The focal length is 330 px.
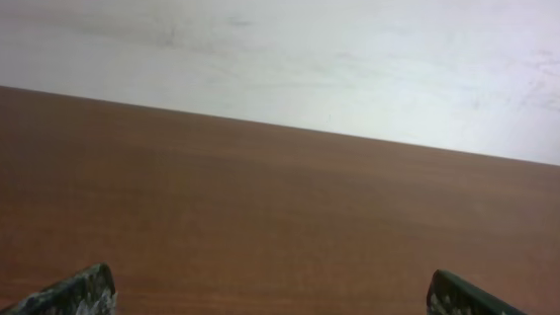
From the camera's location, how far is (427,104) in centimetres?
61.8

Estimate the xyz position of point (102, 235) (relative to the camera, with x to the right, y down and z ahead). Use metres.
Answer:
(-0.176, 0.077, 0.321)

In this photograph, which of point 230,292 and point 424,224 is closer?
point 230,292

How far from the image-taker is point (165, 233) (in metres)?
0.338

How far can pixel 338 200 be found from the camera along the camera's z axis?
443 mm

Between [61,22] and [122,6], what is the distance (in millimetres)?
111

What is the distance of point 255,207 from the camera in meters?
0.400

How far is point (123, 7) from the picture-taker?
535mm

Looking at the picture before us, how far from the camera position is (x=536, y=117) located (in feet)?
2.076

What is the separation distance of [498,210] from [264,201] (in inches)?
13.98

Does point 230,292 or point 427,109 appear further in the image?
point 427,109

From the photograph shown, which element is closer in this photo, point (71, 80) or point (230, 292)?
point (230, 292)

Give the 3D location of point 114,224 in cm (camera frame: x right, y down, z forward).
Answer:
(-17.2, 6.9, 33.6)

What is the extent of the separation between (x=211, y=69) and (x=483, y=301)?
56.9 cm

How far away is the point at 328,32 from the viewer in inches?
21.87

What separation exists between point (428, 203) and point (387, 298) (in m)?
0.207

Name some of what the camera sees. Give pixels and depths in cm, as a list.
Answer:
- pale wall [358,57]: 57.5 cm

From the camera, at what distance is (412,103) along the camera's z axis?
0.617 m
